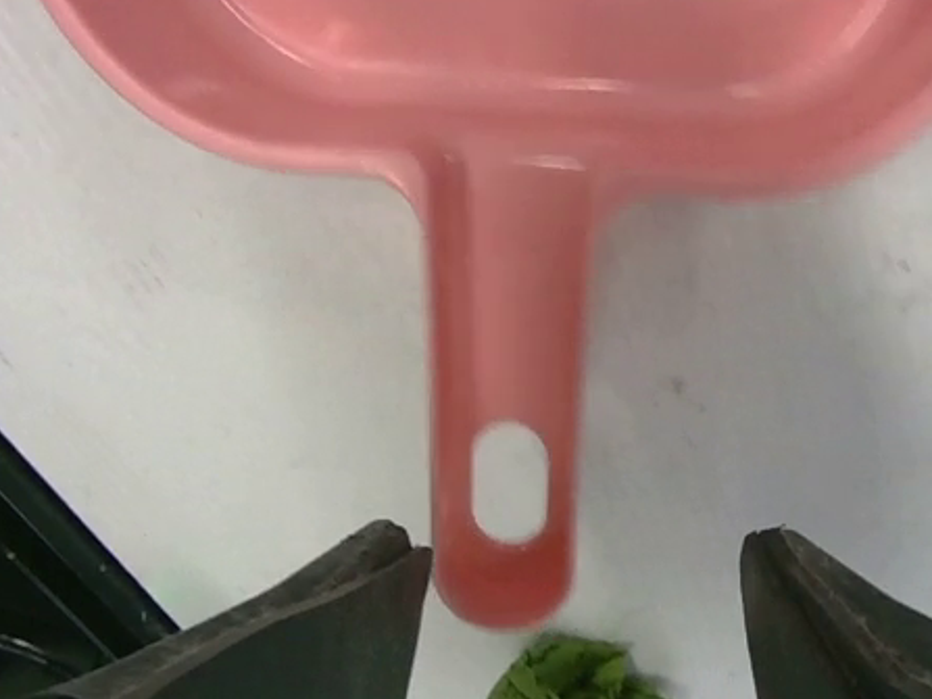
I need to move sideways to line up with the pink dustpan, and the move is 0.6 cm to the left.
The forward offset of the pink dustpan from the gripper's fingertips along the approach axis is 6.4 cm.
